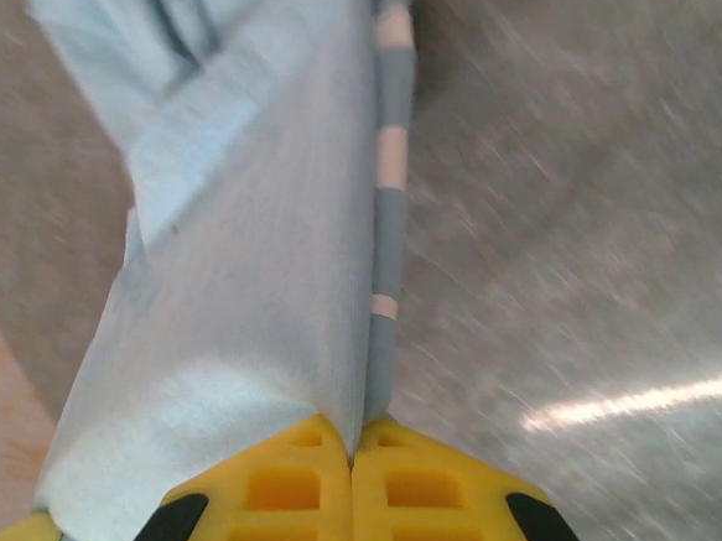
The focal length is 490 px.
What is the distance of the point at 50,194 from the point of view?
1.329 ft

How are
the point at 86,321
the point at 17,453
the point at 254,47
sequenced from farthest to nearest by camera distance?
the point at 17,453 > the point at 86,321 > the point at 254,47

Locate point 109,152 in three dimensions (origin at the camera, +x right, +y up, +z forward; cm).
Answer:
(-17.8, 8.3, 33.6)

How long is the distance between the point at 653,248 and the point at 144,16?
265mm

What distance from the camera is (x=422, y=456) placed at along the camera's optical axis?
74 millimetres

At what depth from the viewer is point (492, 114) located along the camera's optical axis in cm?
18.7

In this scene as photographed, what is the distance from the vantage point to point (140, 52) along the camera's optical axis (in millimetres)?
262

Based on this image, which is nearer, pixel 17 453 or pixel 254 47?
pixel 254 47

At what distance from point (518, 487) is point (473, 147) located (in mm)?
154

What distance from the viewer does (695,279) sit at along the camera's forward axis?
17.0 cm

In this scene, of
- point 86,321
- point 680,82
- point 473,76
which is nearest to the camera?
point 680,82

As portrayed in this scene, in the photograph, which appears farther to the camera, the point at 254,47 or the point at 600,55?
the point at 254,47

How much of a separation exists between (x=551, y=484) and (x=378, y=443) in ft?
0.624

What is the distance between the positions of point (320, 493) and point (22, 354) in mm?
660

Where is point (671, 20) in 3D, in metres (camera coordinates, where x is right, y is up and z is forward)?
(0.097, 0.078, 0.148)

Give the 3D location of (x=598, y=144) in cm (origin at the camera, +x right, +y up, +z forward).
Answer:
(8.4, 4.5, 17.1)

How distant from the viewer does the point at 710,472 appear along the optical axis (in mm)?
190

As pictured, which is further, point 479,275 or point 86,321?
point 86,321

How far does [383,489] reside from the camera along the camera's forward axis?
0.217 ft

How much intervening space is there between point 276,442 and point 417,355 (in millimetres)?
176

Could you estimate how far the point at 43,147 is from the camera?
383 mm

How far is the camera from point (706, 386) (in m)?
0.180
